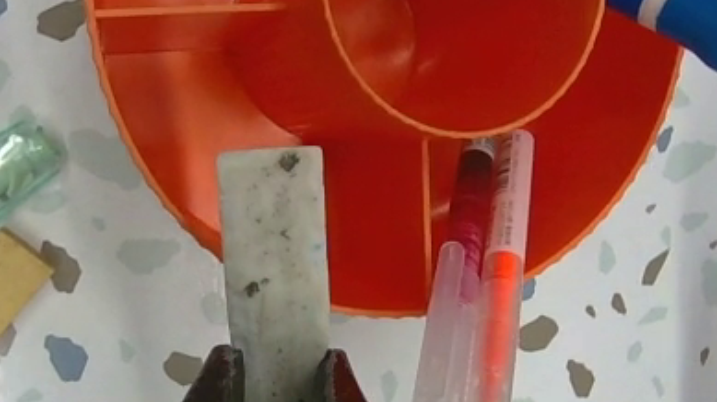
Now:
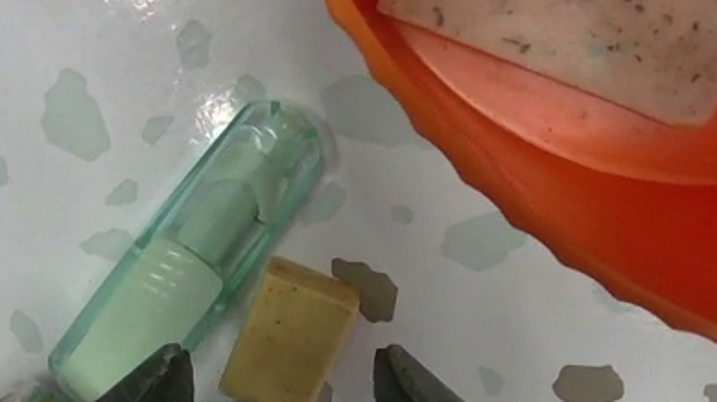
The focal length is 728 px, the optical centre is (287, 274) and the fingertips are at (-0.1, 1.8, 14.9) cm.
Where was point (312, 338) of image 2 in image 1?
[17, 283]
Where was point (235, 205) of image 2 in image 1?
out of view
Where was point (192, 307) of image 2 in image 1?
out of view
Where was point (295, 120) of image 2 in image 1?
[50, 142]
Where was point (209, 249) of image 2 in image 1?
out of view
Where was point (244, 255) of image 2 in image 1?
out of view
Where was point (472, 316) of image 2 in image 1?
[125, 303]
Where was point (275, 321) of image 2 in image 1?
out of view
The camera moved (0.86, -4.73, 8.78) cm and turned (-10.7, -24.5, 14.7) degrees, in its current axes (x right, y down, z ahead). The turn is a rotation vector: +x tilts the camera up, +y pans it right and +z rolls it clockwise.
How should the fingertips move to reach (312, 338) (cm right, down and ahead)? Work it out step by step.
Match in image 1: (17, 283)
Lens distortion: small
With the camera's turn undone = (17, 283) rotated by (10.7, 24.5, -14.7) degrees = (330, 175)
Shift in y = 175 - 338 = -163 px
Pixels from centre = 175 - 274 = -99 px
Depth = (focal length * move down - pixels from centre * move ahead) / shift = (728 * (-4.73) - (-99) * 8.78) / (-163) = (-3443.44 - (-869.22)) / (-163) = -2574.22 / (-163) = 15.8 cm
Right of the camera = (x - centre x) * depth / focal length = (312 - 287) * 15.8 / 728 = 0.5 cm
Down from the camera = (y - centre y) * depth / focal length = (338 - 274) * 15.8 / 728 = 1.4 cm
Offset = (right, down, depth) - fingertips = (0.5, 1.4, 15.8) - (-0.1, 1.8, 14.9) = (0.6, -0.4, 0.9) cm
Would closing now pinch that exact spot? maybe
